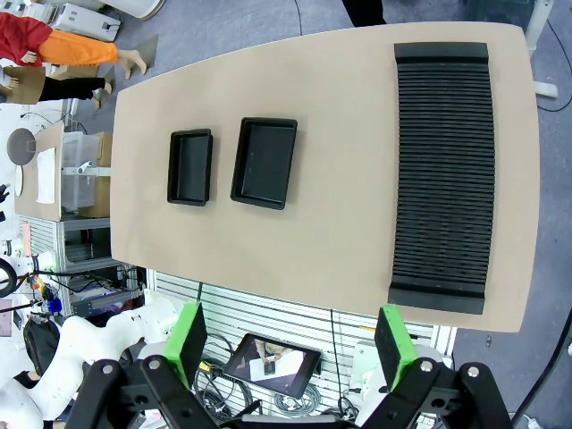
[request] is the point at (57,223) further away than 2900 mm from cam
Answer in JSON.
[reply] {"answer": false}
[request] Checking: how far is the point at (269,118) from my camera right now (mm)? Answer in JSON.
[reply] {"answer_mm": 662}
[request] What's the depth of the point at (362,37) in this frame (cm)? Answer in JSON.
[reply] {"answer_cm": 57.9}
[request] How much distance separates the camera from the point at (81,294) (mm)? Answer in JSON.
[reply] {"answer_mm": 1898}
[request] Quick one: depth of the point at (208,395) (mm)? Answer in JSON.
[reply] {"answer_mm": 1042}
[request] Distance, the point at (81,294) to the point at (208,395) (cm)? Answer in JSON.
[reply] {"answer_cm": 144.1}
